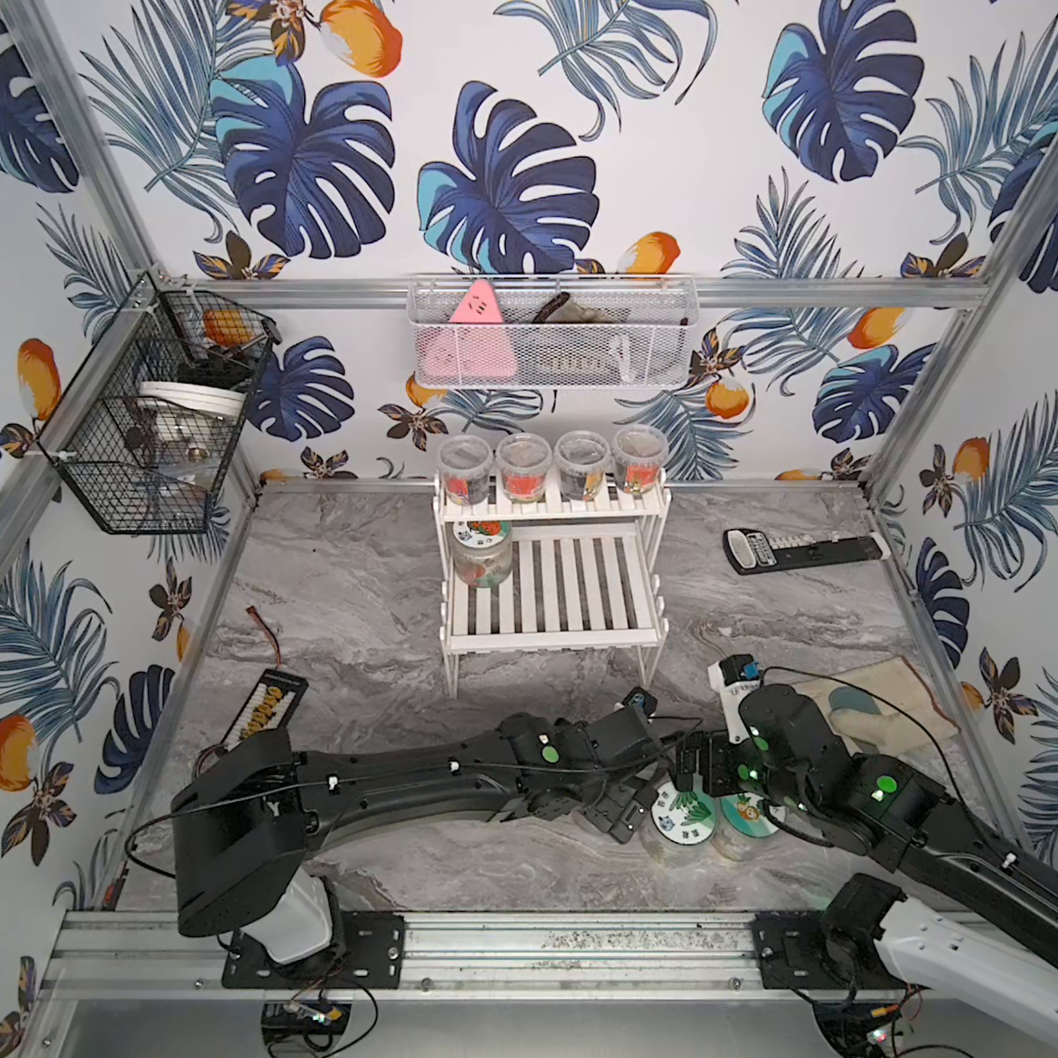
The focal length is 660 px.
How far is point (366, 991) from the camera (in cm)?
68.7
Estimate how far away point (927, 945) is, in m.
0.61
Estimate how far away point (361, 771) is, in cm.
47.8
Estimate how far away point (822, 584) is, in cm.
110.0
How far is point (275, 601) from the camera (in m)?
1.08
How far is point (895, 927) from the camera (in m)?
0.64
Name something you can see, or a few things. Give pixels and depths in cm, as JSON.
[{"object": "clear seed container front", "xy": [524, 458], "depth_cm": 79.8}, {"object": "clear seed container dark seeds", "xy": [581, 458], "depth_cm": 80.1}, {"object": "aluminium mounting rail", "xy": [449, 951], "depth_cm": 77.1}, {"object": "white bowl in basket", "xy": [176, 405], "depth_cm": 79.9}, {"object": "black wire basket", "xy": [142, 443], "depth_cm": 94.6}, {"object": "pink triangular packet", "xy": [475, 344], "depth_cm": 96.2}]
